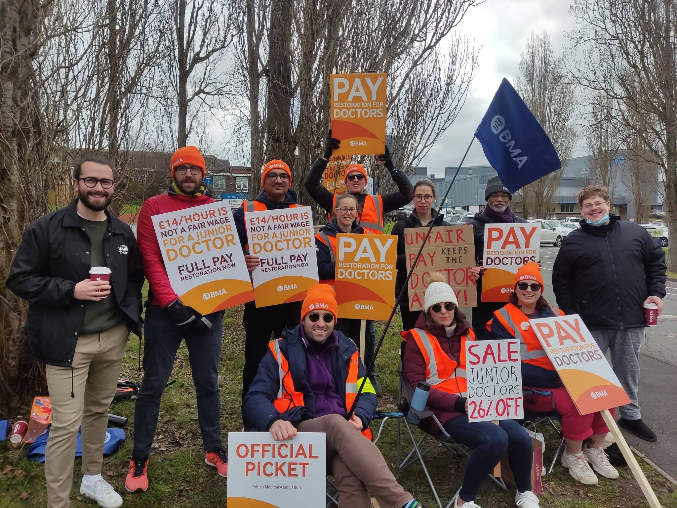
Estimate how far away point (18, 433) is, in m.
3.500
